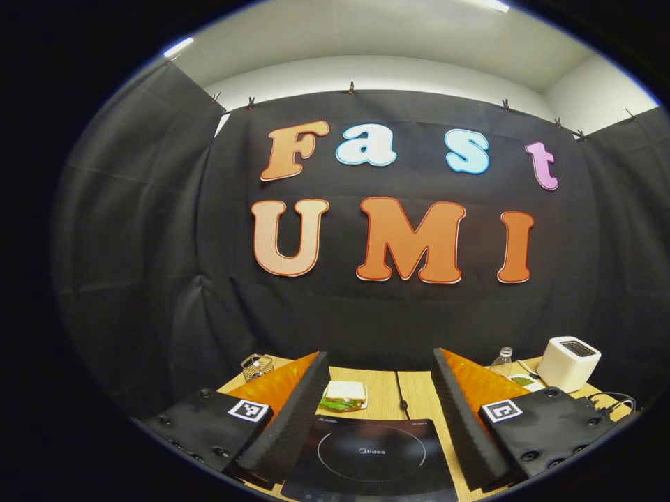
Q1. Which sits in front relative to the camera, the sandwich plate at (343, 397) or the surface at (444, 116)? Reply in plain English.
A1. The sandwich plate at (343, 397) is the nearer one.

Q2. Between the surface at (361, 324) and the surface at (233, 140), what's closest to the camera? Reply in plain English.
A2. The surface at (361, 324) is nearer the lens.

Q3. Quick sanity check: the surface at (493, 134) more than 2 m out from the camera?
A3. Nope

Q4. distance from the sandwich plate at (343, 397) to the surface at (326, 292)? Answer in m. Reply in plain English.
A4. Approximately 0.426 m.

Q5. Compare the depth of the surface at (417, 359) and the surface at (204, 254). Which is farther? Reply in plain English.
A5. The surface at (204, 254), it's more distant.

